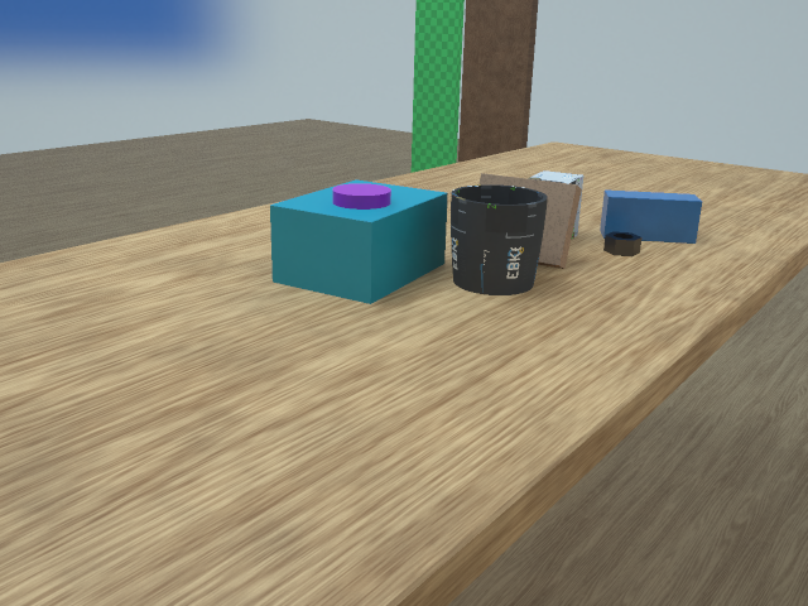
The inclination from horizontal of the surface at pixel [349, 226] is 90°.
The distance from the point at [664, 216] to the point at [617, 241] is 87 mm.
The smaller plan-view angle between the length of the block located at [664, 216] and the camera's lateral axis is 7°.
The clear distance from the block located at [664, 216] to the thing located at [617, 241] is 32 mm.
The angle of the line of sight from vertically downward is 70°.
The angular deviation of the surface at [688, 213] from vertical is 0°.
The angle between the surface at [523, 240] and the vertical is 3°.
